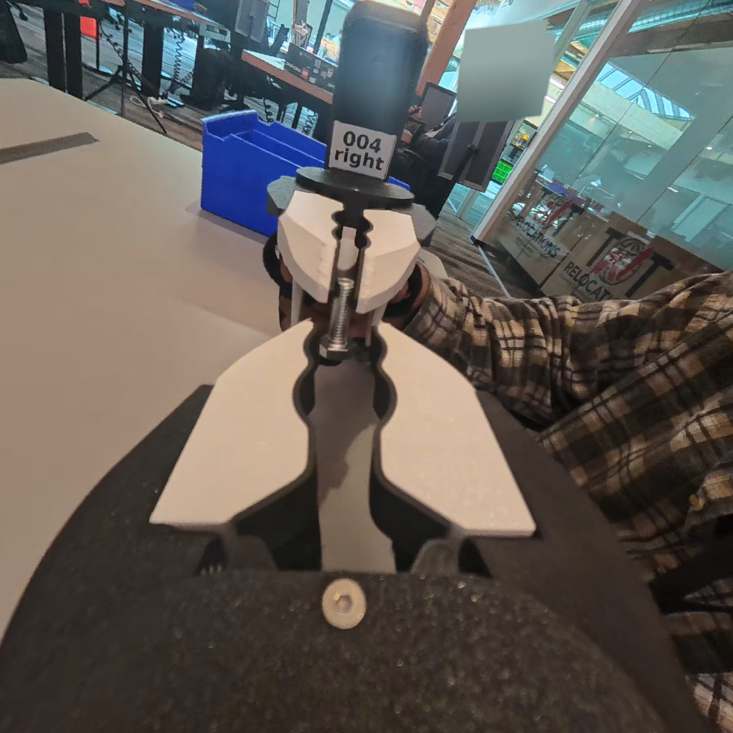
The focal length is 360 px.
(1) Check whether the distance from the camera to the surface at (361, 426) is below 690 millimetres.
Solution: Yes
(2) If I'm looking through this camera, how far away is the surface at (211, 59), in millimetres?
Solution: Looks like 3212 millimetres.
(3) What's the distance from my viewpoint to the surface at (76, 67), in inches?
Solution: The surface at (76, 67) sits about 93.3 inches away.
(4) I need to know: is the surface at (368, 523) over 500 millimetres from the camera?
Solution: No
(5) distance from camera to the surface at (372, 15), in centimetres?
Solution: Somewhere near 17.3 centimetres.
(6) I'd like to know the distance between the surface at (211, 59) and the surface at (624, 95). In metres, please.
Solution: That's roughly 3.603 metres.
